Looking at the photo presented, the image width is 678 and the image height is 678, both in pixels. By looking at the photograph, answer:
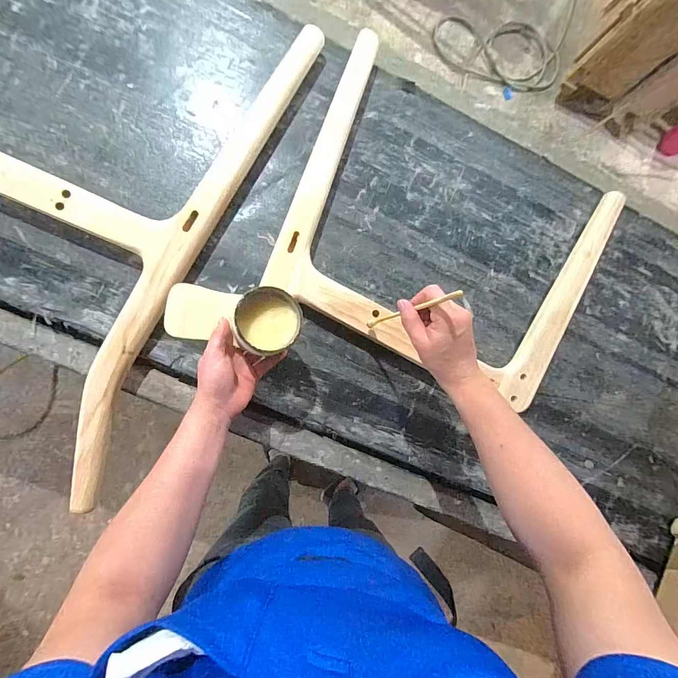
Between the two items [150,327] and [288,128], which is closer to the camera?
[150,327]

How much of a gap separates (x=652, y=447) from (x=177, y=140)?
96.1 centimetres

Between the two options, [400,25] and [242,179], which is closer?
[242,179]

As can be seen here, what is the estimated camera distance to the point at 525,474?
0.346 m

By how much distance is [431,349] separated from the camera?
1.328 ft

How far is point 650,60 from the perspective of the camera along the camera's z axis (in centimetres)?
123.7

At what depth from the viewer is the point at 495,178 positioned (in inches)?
25.44

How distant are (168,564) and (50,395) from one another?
3.663 feet

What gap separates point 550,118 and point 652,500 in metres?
1.402

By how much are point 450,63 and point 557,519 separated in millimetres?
1643

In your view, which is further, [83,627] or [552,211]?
[552,211]

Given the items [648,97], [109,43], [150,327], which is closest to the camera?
[150,327]

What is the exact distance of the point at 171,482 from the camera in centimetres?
37.1

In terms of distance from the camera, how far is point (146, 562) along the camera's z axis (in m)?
0.317

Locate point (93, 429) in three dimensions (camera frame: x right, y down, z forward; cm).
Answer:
(-33.5, 12.5, 48.7)

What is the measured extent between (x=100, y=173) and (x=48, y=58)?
0.178 m

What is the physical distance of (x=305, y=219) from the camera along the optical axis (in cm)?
55.7

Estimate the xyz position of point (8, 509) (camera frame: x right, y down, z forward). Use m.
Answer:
(-1.010, 0.526, 1.069)

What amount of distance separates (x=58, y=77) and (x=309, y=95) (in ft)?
1.194

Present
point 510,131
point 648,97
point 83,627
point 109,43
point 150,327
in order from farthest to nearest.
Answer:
point 648,97
point 510,131
point 109,43
point 150,327
point 83,627

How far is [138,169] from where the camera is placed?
0.564 m

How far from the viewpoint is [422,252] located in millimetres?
617

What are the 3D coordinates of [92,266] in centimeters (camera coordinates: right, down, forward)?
(-35.8, -10.3, 53.7)
